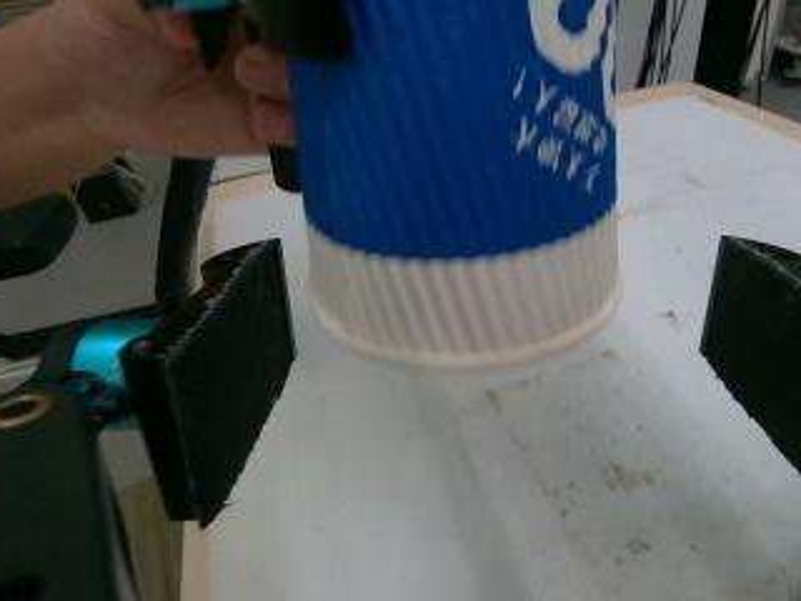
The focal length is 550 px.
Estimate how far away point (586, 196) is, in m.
0.104
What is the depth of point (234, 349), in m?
0.082
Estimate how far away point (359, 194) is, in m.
0.100
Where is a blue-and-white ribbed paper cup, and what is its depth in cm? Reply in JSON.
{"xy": [456, 116], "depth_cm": 9.0}
